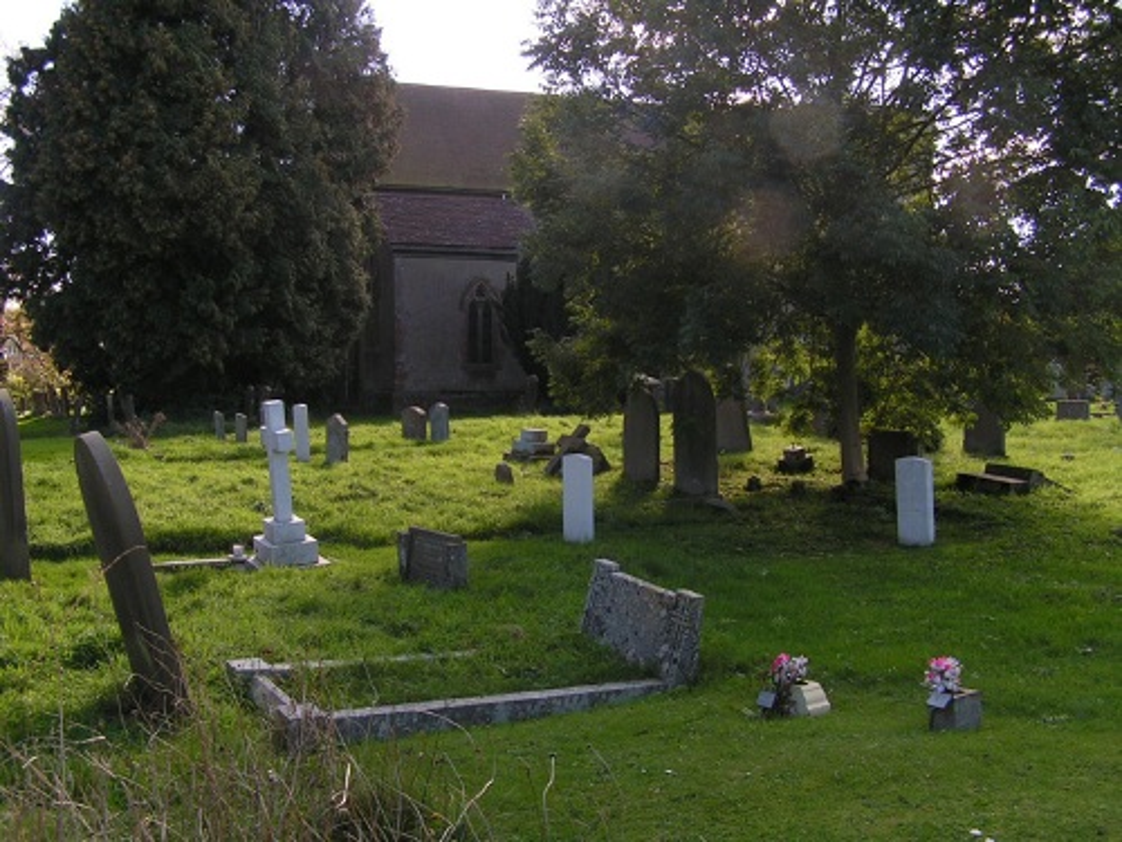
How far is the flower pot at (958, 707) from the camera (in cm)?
600.0
